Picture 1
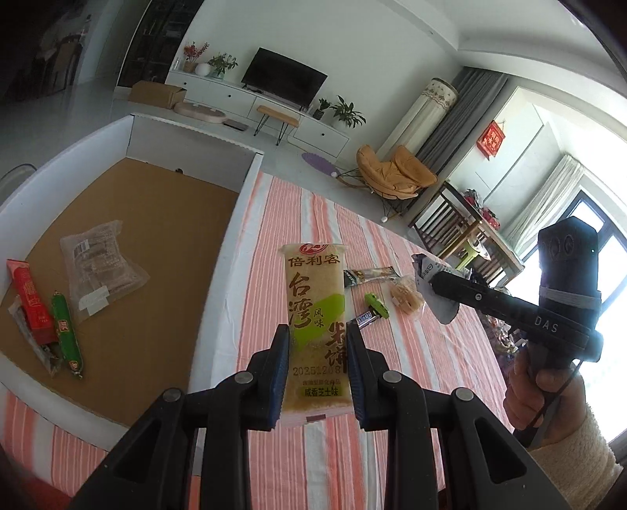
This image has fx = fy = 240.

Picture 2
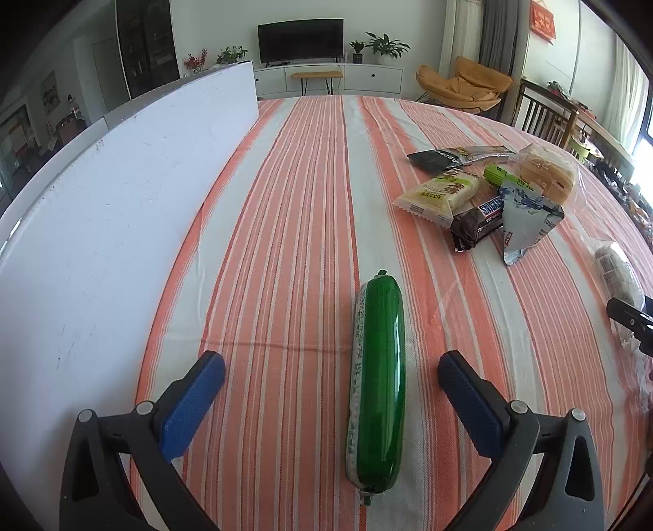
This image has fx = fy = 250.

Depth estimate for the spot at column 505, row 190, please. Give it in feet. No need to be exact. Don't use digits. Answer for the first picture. Seven feet
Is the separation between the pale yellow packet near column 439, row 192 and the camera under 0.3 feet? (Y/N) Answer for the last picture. N
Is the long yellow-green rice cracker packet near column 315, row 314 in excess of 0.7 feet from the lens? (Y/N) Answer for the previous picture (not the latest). N
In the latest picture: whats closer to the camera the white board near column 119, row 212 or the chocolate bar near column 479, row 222 The white board
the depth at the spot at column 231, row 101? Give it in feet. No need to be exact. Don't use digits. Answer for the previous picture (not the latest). Seven feet
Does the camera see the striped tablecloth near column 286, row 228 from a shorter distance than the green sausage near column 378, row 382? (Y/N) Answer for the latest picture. N
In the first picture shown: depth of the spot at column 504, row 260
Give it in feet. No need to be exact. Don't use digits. Eight feet
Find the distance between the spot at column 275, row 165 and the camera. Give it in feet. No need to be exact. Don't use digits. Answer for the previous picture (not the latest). Six feet
